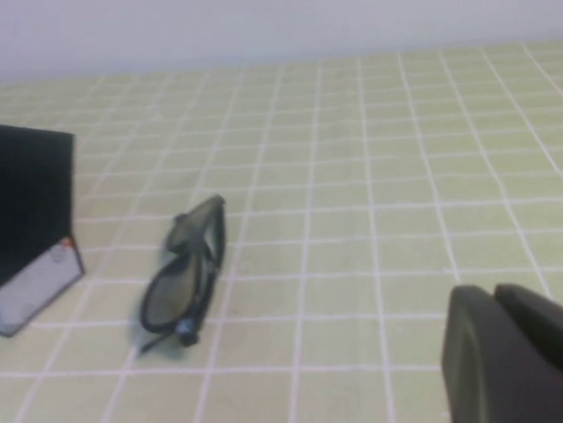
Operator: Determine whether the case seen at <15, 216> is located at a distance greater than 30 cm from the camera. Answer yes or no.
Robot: yes
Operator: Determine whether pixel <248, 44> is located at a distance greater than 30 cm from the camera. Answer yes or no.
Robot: yes
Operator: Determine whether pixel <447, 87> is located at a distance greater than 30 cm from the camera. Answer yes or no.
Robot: yes
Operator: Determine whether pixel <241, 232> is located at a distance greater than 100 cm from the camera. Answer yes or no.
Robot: no
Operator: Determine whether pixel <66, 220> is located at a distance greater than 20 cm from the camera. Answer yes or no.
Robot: yes
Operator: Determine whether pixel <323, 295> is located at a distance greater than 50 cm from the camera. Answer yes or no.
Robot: no
